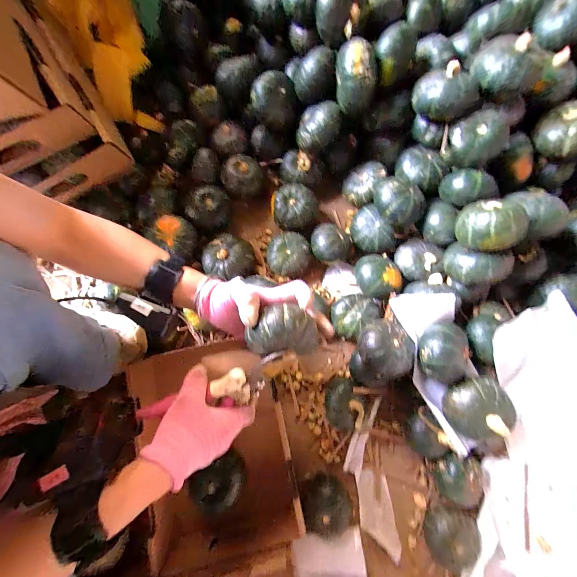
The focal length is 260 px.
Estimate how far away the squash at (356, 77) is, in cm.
41.7
